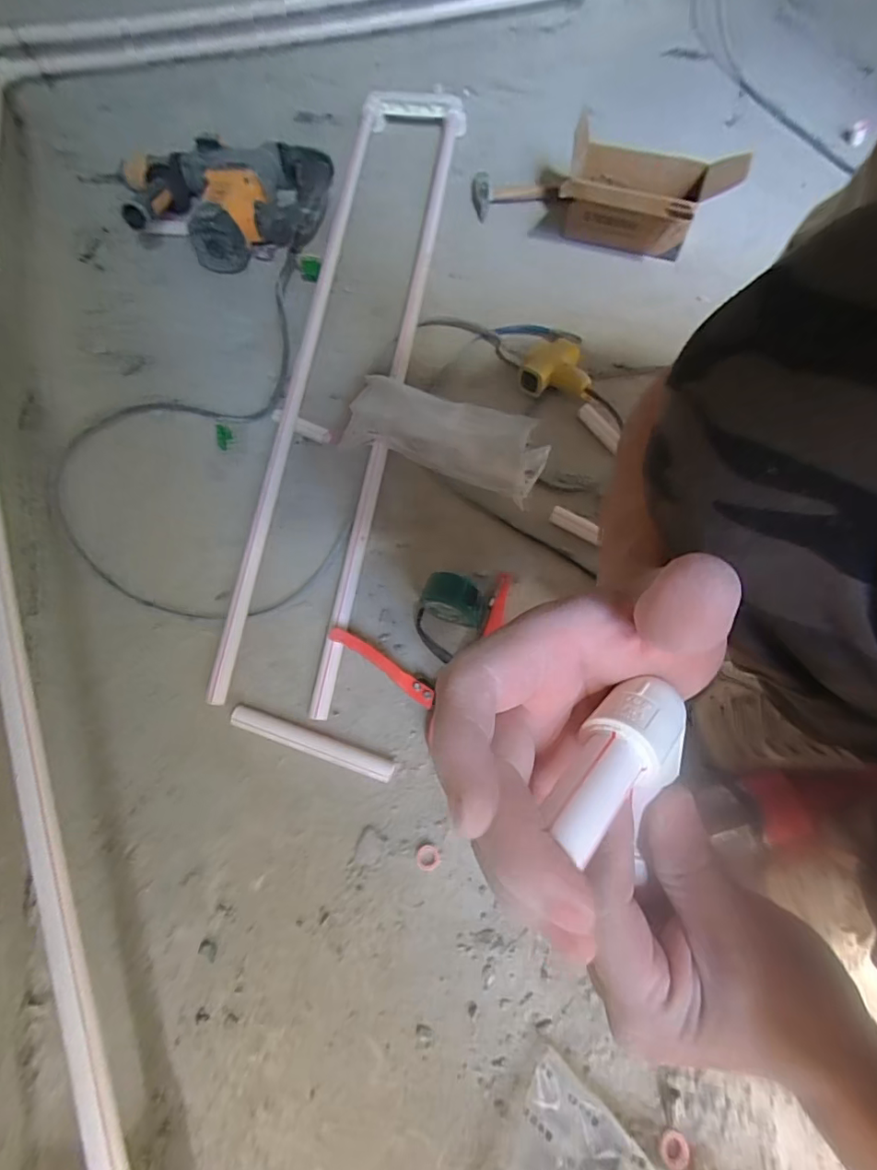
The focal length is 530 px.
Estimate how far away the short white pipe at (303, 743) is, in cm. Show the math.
Opposite edges: (231, 712), (393, 773)
Real span ≈ 17.2 cm
Span in pixels = √((393 - 231)² + (773 - 712)²) = 173 px
Depth = focal length × real span / span in pixels = 530 × 17.2 / 173 = 52.7 cm
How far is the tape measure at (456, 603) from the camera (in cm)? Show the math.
Opposite edges: (423, 588), (485, 609)
Real span ≈ 6.9 cm
Span in pixels = √((485 - 423)² + (609 - 588)²) = 65 px
Depth = focal length × real span / span in pixels = 530 × 6.9 / 65 = 56.3 cm
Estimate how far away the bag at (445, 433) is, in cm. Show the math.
Opposite edges: (350, 404), (543, 472)
Real span ≈ 25.1 cm
Span in pixels = √((543 - 350)² + (472 - 404)²) = 205 px
Depth = focal length × real span / span in pixels = 530 × 25.1 / 205 = 64.9 cm
